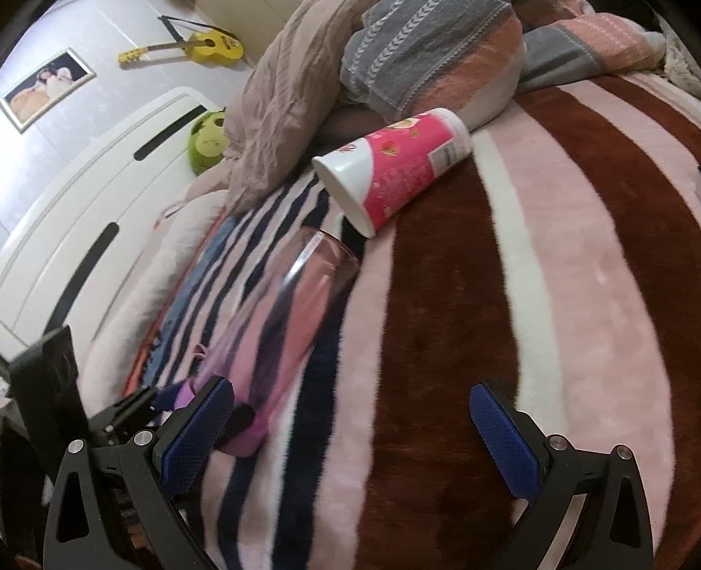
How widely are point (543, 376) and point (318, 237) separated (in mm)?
166

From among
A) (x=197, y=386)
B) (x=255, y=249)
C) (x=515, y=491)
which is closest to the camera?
(x=515, y=491)

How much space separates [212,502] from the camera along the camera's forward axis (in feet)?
0.534

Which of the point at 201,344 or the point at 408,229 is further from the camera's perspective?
the point at 201,344

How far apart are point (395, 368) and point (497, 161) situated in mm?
185

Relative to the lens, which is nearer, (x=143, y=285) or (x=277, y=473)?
(x=277, y=473)

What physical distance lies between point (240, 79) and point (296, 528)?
2.216m

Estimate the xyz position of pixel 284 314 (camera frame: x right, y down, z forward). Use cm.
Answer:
(-4.4, 2.0, 18.4)

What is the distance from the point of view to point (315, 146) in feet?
1.791

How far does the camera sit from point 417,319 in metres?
0.157

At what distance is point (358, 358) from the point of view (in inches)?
6.53

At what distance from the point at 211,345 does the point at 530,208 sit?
33.7 cm

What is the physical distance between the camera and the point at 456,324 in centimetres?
14.0

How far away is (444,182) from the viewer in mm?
216

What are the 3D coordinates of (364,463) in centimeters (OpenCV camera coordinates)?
(0.8, 9.2, 12.3)

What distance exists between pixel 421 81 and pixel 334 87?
8.11 inches

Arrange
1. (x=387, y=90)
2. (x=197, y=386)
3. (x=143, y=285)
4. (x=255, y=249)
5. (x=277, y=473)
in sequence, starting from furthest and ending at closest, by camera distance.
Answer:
(x=143, y=285) > (x=255, y=249) > (x=387, y=90) > (x=197, y=386) > (x=277, y=473)

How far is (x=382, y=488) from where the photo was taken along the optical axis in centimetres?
10.9

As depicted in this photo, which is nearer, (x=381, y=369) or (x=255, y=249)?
(x=381, y=369)

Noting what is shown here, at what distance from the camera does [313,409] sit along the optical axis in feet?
0.541

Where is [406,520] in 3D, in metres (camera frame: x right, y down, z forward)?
(0.026, 0.107, 0.092)

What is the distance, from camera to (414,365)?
5.56 inches

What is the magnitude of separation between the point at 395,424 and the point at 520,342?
74 millimetres
